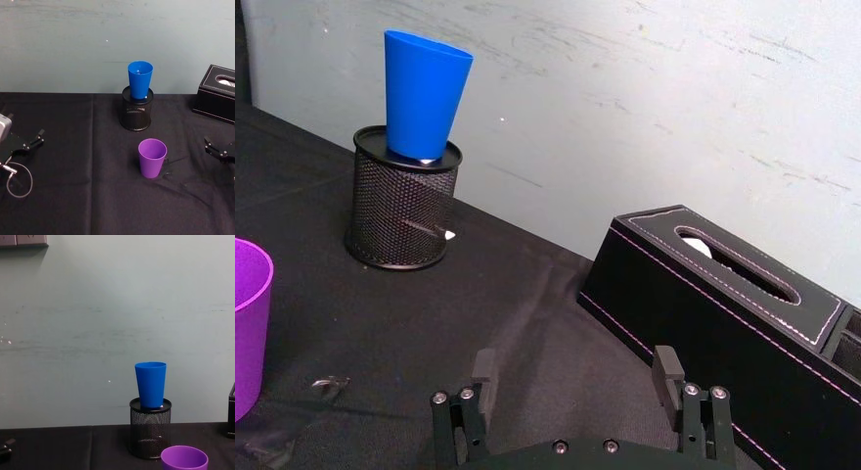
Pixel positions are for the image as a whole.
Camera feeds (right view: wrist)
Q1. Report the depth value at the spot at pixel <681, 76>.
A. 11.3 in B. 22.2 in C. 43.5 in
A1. B

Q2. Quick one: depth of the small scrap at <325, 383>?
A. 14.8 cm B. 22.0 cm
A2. B

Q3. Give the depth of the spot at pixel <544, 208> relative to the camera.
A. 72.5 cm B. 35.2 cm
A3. A

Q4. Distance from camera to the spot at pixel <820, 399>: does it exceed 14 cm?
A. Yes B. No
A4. A

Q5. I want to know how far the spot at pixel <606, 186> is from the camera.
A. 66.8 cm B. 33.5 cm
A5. A

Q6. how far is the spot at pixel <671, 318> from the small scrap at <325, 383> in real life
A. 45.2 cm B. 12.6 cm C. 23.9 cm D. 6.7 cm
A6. C

